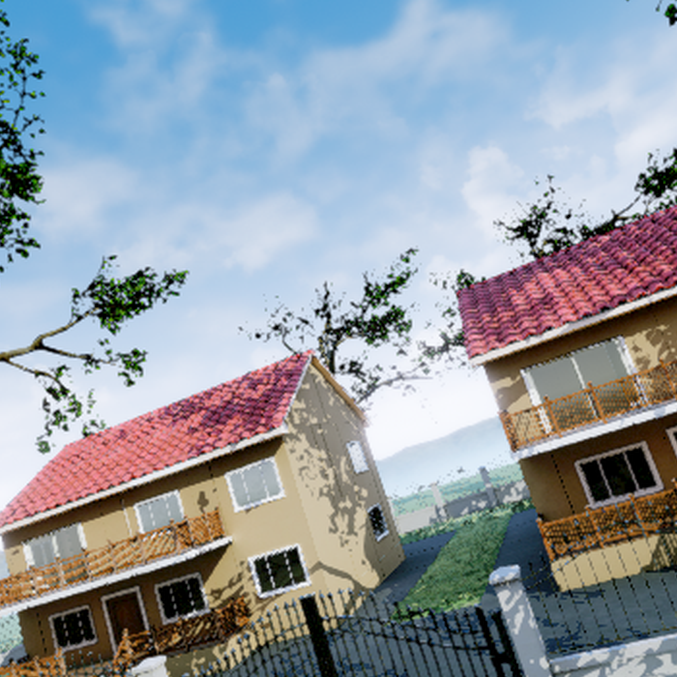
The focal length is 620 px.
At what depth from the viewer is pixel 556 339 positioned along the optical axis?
18645 millimetres

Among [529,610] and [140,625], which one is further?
[140,625]

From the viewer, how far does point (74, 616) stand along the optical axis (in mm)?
23030

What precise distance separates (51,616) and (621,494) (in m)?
21.0

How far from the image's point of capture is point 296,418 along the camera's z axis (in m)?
22.9

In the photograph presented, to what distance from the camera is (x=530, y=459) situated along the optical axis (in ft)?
60.6

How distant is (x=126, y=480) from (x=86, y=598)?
5102mm

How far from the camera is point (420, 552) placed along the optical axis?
29.4 metres

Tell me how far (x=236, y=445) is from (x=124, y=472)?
205 inches

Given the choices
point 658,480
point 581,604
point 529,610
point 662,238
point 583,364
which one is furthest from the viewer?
point 583,364

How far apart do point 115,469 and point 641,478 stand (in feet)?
59.9

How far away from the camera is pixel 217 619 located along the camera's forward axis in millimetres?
19029

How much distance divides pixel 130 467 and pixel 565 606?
15.8 meters

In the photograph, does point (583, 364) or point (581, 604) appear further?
point (583, 364)

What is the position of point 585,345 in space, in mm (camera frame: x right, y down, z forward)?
(7266, 289, 18363)

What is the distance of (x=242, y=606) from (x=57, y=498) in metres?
8.66

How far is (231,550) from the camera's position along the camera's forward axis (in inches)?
836

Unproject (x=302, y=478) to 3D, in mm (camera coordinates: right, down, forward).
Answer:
(-1271, 5002, 21424)

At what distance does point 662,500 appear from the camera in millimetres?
17232

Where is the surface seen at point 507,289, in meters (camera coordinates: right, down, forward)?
(6.02, -1.65, 22.27)

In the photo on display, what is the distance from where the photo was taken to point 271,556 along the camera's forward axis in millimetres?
20767

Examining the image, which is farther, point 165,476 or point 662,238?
point 165,476

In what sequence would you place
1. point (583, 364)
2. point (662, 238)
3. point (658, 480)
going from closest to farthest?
point (658, 480), point (662, 238), point (583, 364)
